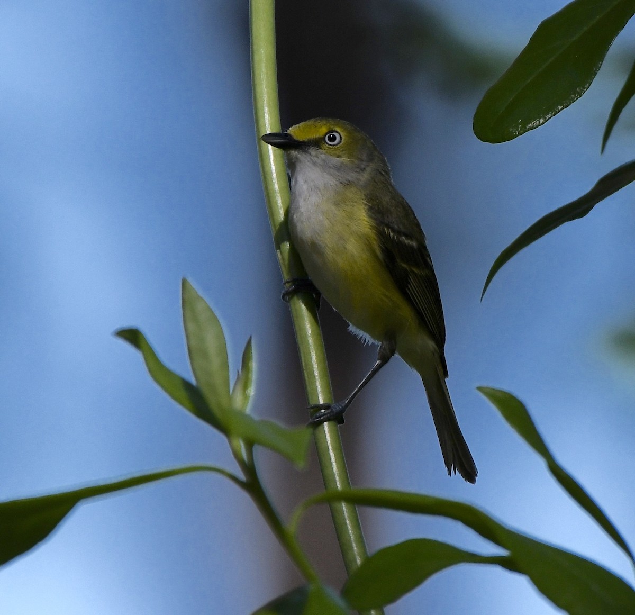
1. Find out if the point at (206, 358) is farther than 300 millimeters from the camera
no
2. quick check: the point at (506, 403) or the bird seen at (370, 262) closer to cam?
The point at (506, 403) is closer.
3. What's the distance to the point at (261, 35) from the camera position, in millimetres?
184 millimeters from the camera.
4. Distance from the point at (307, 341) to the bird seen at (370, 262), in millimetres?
About 211 millimeters.
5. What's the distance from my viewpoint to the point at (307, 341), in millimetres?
The camera is 174 millimeters from the point at (307, 341).
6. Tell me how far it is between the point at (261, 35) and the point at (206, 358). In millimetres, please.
Straight line: 56 millimeters.
